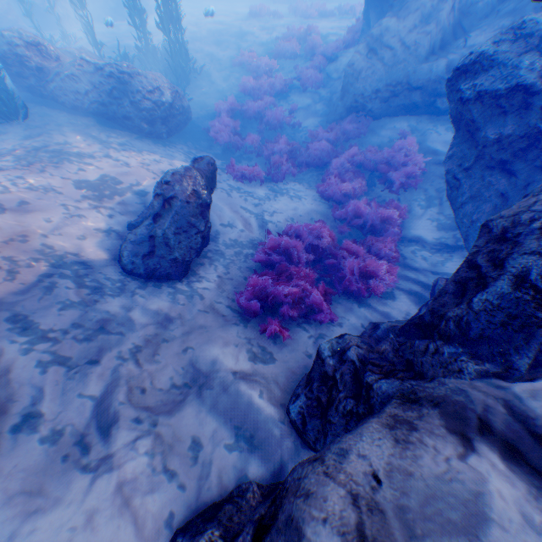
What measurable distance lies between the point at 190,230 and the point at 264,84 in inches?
463

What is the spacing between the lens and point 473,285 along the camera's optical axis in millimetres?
2943

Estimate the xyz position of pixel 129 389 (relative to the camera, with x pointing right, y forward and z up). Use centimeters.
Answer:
(-163, 311, -136)

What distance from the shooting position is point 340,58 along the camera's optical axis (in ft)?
41.2

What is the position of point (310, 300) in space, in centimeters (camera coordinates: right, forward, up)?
(72, 494, -53)

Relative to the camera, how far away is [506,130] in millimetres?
5363

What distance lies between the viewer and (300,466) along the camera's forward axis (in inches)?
80.1

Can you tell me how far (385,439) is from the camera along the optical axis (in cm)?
189

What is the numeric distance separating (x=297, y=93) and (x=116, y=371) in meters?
14.5

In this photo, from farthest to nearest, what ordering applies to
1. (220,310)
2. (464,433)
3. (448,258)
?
1. (448,258)
2. (220,310)
3. (464,433)

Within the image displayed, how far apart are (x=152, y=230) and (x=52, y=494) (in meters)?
3.76

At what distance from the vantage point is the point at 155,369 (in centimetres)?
341

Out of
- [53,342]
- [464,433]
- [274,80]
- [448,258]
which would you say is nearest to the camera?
[464,433]

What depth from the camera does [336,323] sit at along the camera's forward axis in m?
5.01

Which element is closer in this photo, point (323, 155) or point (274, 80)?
point (323, 155)

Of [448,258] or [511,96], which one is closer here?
[511,96]

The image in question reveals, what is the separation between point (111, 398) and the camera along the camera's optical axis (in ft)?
9.77

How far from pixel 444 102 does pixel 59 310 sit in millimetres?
12104

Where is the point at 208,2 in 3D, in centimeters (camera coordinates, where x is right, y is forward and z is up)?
(-675, 2941, 2918)

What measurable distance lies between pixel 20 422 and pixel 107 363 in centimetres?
88

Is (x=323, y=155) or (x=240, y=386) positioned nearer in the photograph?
(x=240, y=386)

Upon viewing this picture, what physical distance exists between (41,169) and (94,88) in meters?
5.04

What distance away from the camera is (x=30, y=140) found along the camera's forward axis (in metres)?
7.76
